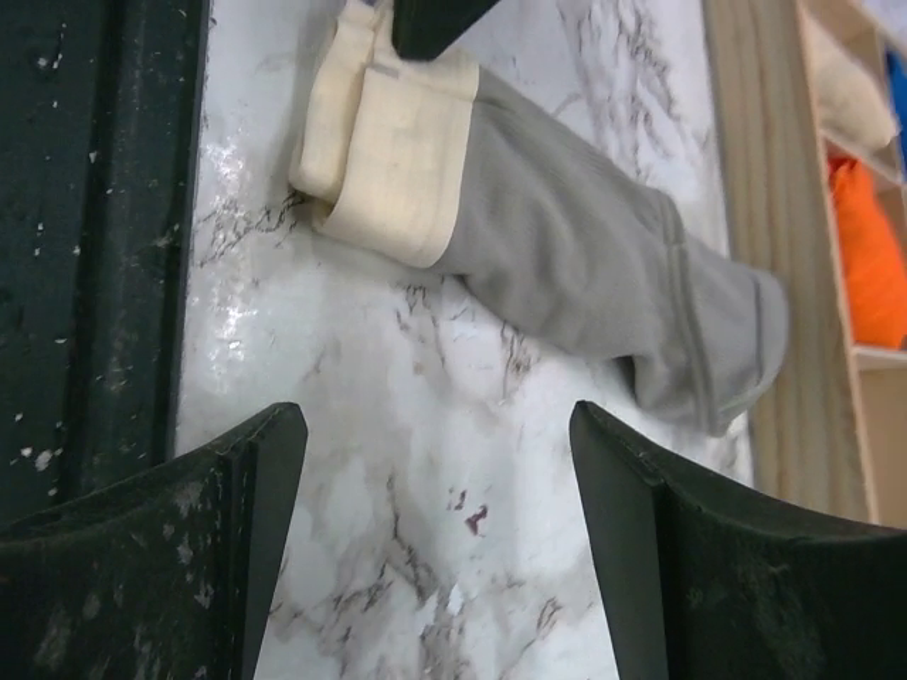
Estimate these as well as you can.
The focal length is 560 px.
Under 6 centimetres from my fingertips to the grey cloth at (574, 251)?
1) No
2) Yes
1) No
